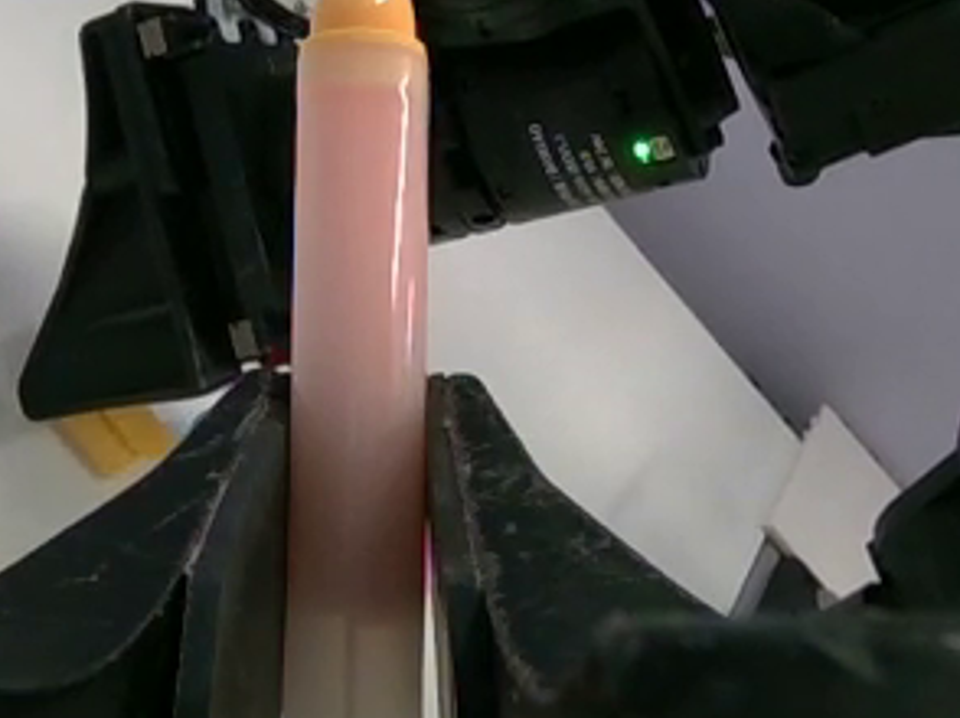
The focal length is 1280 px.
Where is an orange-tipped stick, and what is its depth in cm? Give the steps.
Position in the image: (360, 177)
Edge pixels: (290, 325), (427, 328)
Span in pixels = sqrt((427 - 290)^2 + (328 - 325)^2) = 137 px
Real span ≈ 1.4 cm
Depth = focal length * real span / span in pixels = 1280 * 1.4 / 137 = 13.1 cm
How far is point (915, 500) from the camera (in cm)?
50.5
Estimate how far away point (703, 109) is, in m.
0.299
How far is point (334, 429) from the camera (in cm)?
12.6
